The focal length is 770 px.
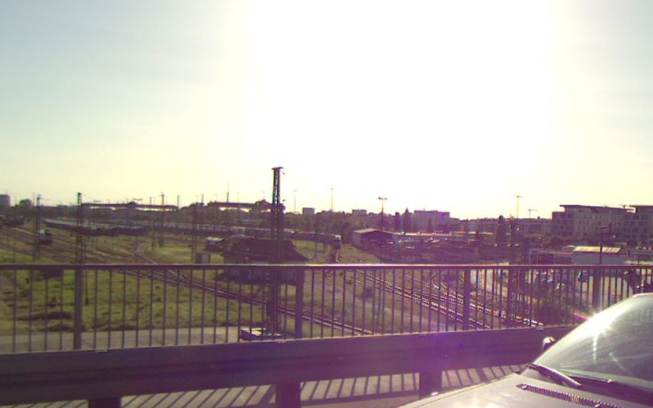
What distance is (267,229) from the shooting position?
67174mm

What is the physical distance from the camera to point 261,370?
18.9ft

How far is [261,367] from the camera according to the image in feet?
19.0

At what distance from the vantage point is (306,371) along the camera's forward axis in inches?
234

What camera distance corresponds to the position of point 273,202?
6743 centimetres

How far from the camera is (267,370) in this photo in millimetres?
5785

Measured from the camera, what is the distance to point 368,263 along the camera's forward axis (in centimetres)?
942

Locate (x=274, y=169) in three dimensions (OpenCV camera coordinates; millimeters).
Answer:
(-4325, -2798, 67504)

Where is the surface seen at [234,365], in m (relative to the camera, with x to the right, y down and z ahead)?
(-0.67, 1.13, 5.74)

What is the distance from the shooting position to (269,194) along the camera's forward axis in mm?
67281

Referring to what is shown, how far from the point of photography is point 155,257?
28.2ft
